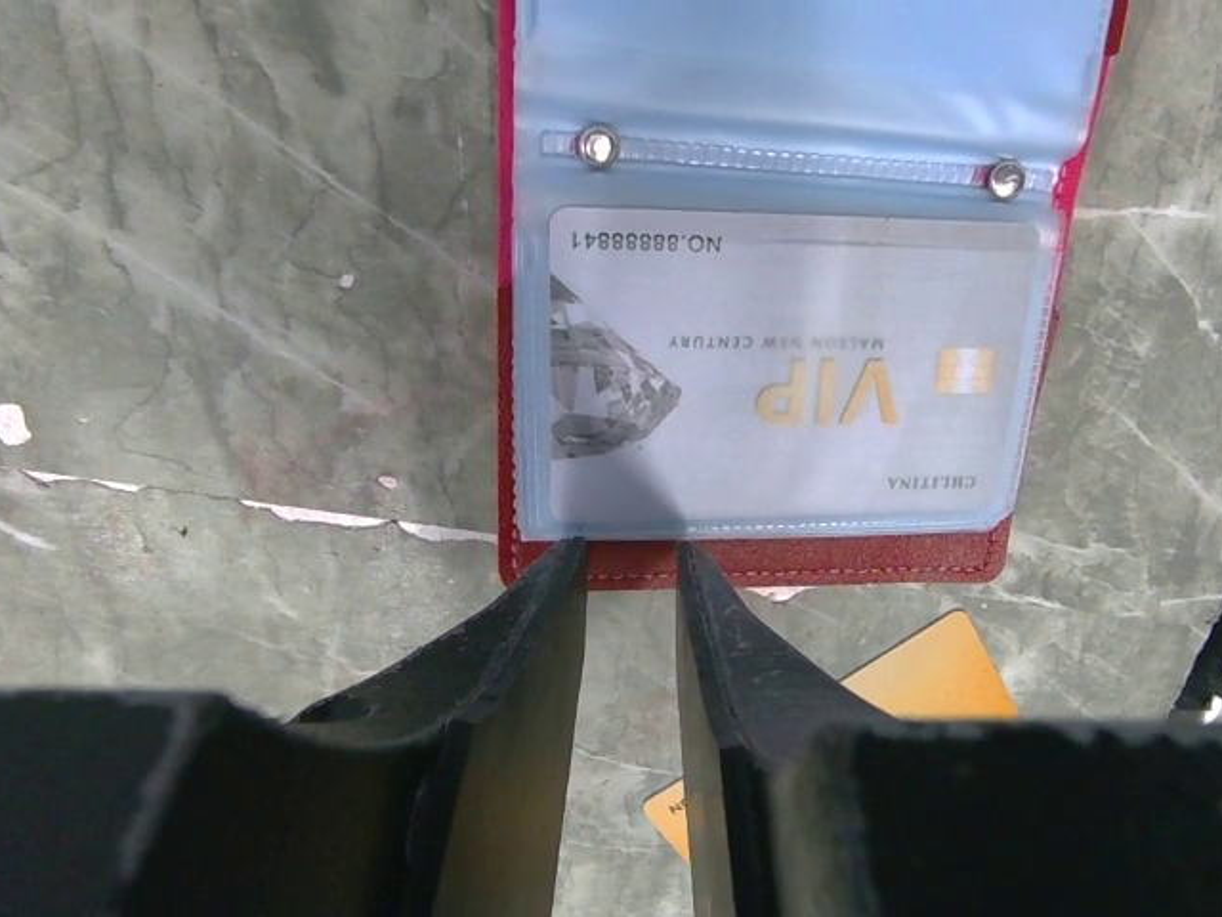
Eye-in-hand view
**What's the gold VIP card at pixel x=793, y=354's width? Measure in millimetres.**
57 millimetres

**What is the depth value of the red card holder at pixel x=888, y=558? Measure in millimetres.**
166 millimetres

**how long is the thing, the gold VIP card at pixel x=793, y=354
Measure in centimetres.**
8.9 centimetres

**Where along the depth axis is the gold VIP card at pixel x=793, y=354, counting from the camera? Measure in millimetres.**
143 millimetres

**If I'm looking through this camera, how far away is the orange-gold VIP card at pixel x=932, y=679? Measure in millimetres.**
188 millimetres

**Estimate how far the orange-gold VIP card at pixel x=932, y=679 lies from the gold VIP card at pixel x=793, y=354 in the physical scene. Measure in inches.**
3.6 inches

